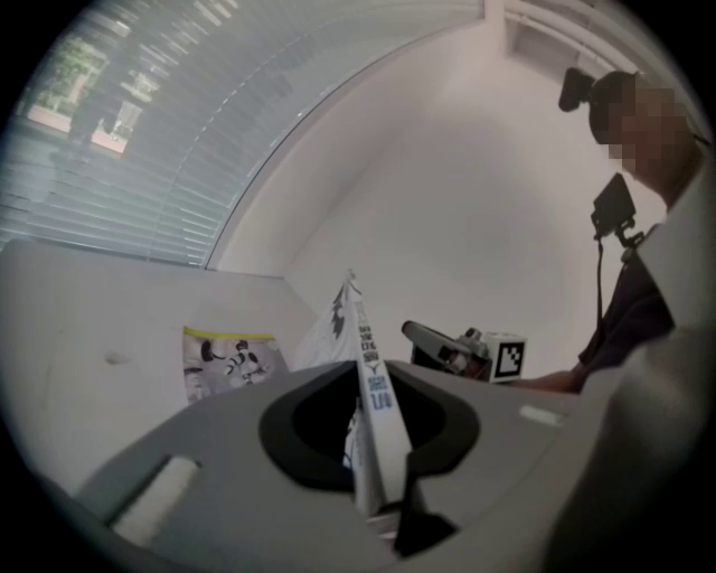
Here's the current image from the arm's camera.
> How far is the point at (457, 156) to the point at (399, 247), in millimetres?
396
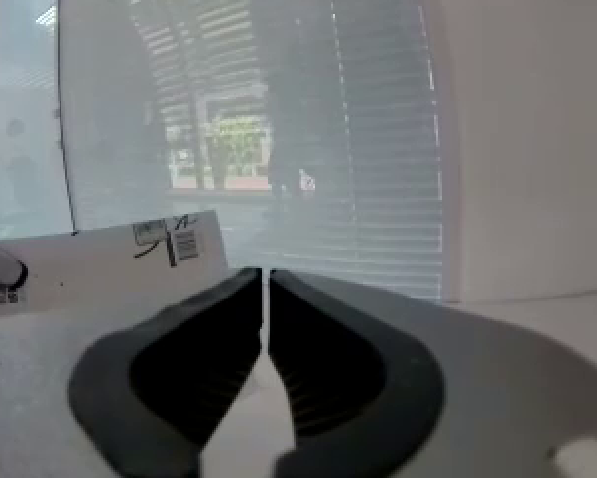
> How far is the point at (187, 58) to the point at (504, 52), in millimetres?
554
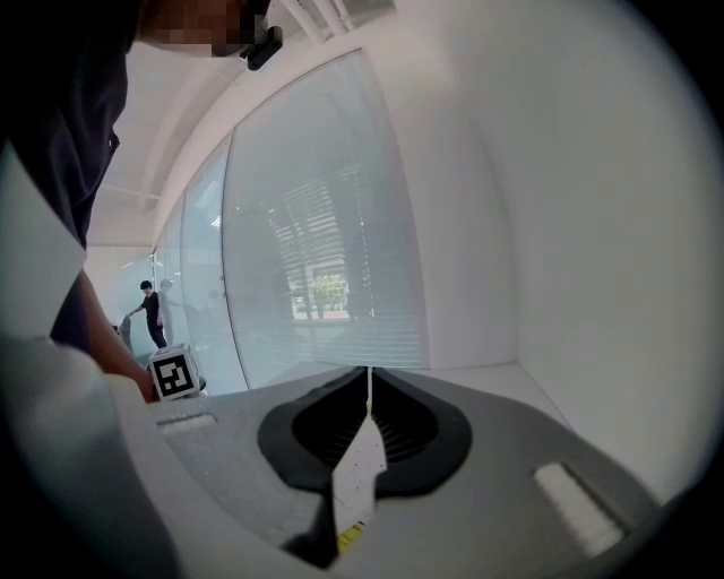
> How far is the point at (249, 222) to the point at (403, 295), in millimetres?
778
